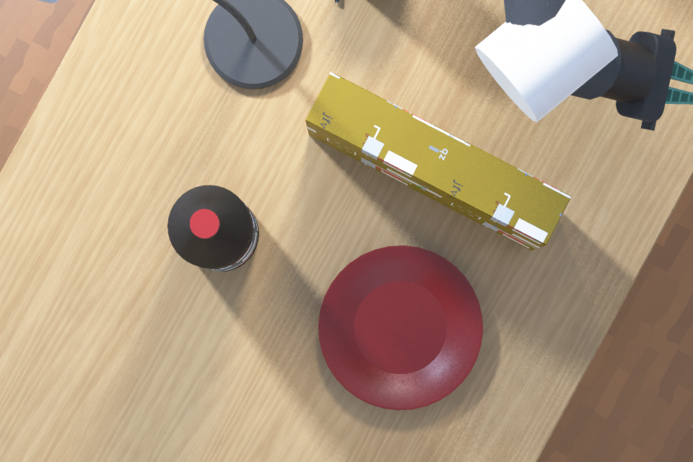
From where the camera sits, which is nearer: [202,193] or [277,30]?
[202,193]

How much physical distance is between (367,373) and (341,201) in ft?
0.660

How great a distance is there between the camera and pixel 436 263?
265.4cm

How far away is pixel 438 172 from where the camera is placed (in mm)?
2465

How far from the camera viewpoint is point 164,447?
2665 millimetres

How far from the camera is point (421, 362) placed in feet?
8.740

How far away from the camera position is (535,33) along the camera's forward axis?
7.353 feet

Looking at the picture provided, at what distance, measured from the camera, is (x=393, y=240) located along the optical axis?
105.24 inches

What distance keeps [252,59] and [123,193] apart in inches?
8.50

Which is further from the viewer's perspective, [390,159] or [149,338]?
[149,338]

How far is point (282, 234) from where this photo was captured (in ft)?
8.772

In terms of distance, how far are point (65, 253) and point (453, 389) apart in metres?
0.476

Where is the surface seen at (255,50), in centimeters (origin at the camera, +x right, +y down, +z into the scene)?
(-10.6, -20.8, 266.3)

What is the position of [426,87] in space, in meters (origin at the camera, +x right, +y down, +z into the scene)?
(0.093, -0.167, 2.679)

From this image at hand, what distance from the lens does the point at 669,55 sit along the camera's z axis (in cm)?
237.0

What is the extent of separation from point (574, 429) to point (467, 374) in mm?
861
